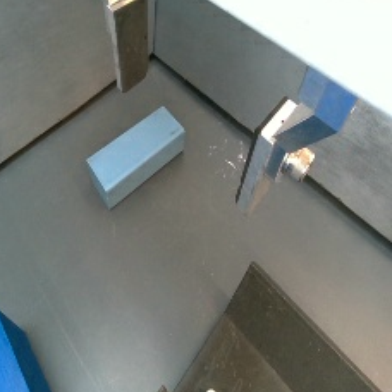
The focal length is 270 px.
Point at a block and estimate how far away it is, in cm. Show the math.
Position in the image: (134, 155)
Endpoints: (97, 185), (178, 122)
Size in pixels = √((178 − 97)² + (185 − 122)²) = 103 px
True size ≈ 10.2 cm
Depth = focal length × true size / size in pixels = 270 × 10.2 / 103 = 26.7 cm
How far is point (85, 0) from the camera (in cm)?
33.3
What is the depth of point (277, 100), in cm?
30.1
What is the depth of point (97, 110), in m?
0.345
